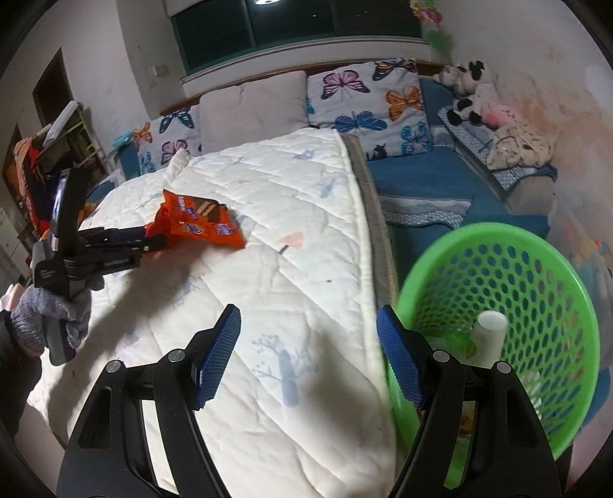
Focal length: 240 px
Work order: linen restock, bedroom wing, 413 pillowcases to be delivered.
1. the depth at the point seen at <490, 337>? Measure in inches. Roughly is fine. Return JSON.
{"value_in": 9}
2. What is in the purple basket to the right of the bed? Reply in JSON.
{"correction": "The basket is green, not purple.", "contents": "a white cylindrical object and some other items that are hard to make out"}
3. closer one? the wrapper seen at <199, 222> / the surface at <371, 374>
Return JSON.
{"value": "surface at <371, 374>"}
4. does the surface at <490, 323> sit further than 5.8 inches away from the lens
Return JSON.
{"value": true}
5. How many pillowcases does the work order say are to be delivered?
The work order says 413 pillowcases are to be delivered.
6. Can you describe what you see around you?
I'm looking at a bedroom with a bed covered in a white quilted spread, with an orange-red packet lying on it and pillows at the far end, some printed with butterflies. A gloved hand holds a black gripper device on the left, and a green basket stands on the right. Behind the basket is a blue seat with plush toys near it.
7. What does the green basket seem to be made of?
It seems to be made of plastic.
